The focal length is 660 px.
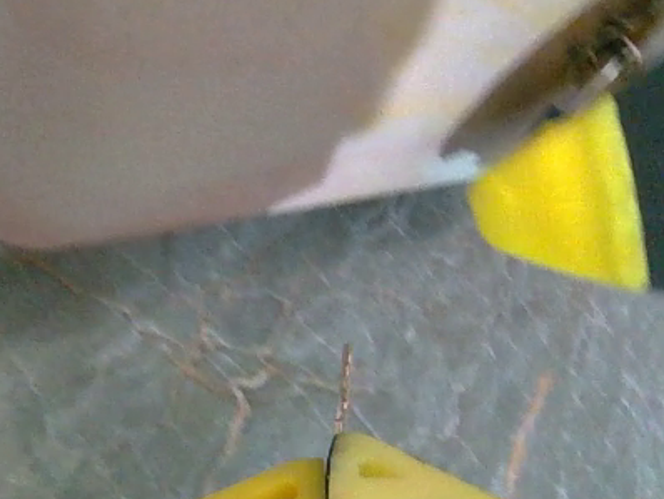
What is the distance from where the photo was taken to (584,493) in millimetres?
239

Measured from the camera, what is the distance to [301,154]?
0.127 m

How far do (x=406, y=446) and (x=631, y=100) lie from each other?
0.119 meters

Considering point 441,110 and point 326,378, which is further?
point 326,378

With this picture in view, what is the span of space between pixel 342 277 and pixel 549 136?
91 millimetres

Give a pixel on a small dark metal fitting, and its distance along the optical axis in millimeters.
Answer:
[614, 34], 135 millimeters

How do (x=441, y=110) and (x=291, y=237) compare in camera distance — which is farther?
(x=291, y=237)

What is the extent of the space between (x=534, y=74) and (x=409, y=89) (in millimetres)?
34

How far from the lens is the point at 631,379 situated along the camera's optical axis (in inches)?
11.39

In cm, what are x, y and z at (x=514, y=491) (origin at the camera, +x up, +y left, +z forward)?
(-7.8, -5.9, 21.5)

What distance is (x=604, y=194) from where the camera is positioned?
118 mm

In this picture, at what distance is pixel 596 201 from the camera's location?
0.119 metres

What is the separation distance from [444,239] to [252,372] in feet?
0.330

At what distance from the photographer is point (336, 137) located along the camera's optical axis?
12.8 cm

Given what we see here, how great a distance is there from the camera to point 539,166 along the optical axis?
0.125m

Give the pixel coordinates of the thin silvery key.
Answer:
(344,389)

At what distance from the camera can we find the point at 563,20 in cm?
12.4

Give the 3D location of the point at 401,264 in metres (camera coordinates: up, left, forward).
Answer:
(-0.005, -0.023, 0.220)

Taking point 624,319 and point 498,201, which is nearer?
point 498,201
